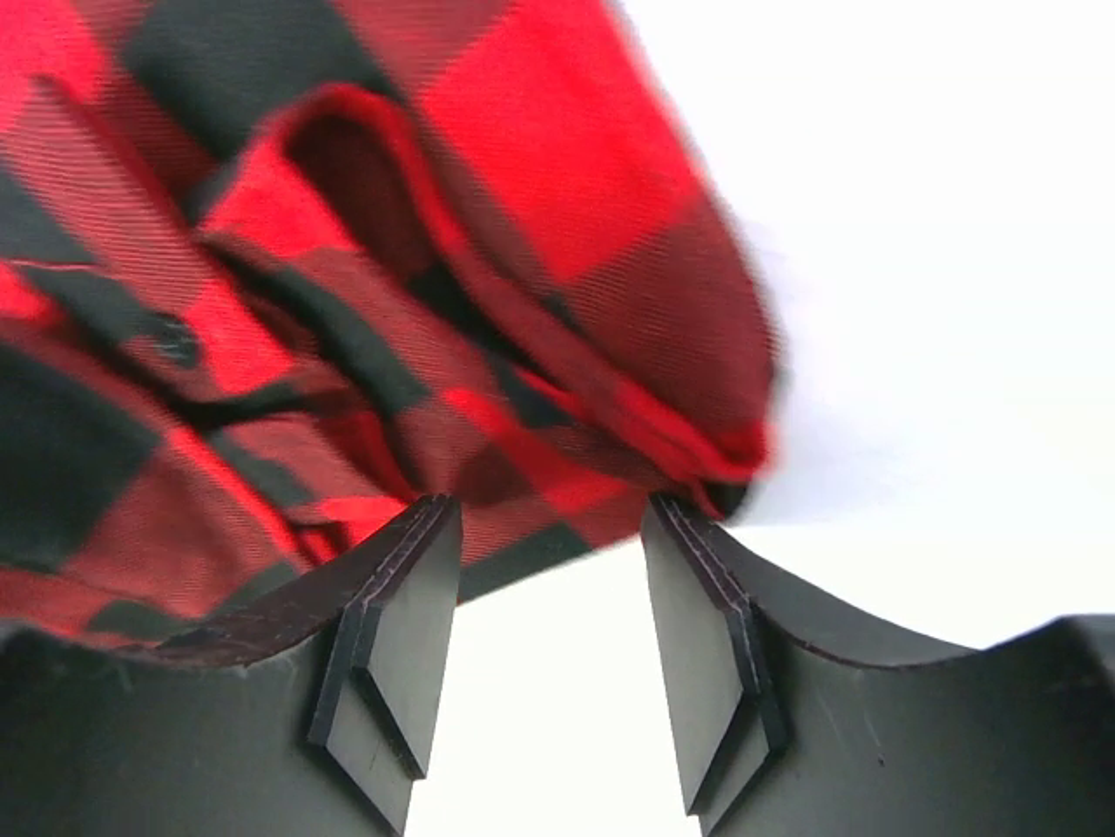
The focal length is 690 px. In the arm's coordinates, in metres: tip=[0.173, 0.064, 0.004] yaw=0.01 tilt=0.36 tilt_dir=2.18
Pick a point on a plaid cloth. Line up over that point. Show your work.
Plaid cloth: at (345, 260)
Where the gripper would land: (544, 490)
Error right in the image ≈ -0.035 m
Error up in the image ≈ 0.052 m
Image right, in the arm's axes = (cos(yaw), sin(yaw)) = (cos(0.01), sin(0.01)) = (1.000, 0.010)
Image up, in the arm's axes = (-sin(yaw), cos(yaw)) = (-0.010, 1.000)
Move = error right × image right + error up × image up = -0.035 × (1.000, 0.010) + 0.052 × (-0.010, 1.000) = (-0.036, 0.052) m
Target = tip + move = (0.173, 0.064) + (-0.036, 0.052) = (0.137, 0.116) m
Distance to move = √((-0.036)² + 0.052²) = 0.063 m
Already lined up (within 0.02 m)? 0.063 ≥ 0.02, so no
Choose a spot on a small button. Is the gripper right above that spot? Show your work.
Small button: at (176, 340)
Where the gripper would land: (544, 490)
Error right in the image ≈ -0.073 m
Error up in the image ≈ 0.035 m
Image right, in the arm's axes = (cos(yaw), sin(yaw)) = (cos(0.01), sin(0.01)) = (1.000, 0.010)
Image up, in the arm's axes = (-sin(yaw), cos(yaw)) = (-0.010, 1.000)
Move = error right × image right + error up × image up = -0.073 × (1.000, 0.010) + 0.035 × (-0.010, 1.000) = (-0.073, 0.034) m
Target = tip + move = (0.173, 0.064) + (-0.073, 0.034) = (0.100, 0.098) m
Distance to move = √((-0.073)² + 0.034²) = 0.081 m
Lined up (within 0.02 m)? 0.081 ≥ 0.02, so no
